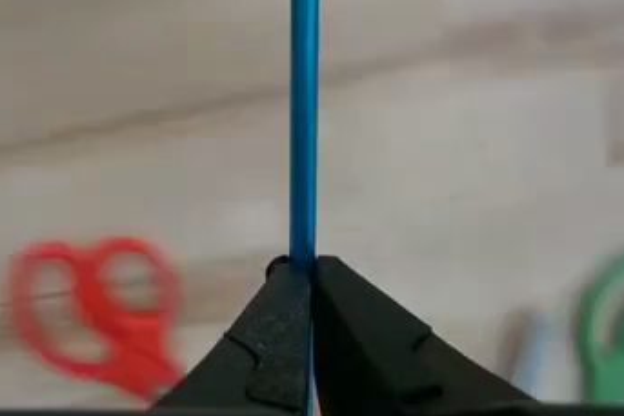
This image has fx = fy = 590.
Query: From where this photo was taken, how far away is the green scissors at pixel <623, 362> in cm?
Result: 24.8cm
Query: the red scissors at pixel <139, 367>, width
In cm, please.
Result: 5.7cm
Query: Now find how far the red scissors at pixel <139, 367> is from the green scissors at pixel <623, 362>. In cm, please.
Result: 20.2cm
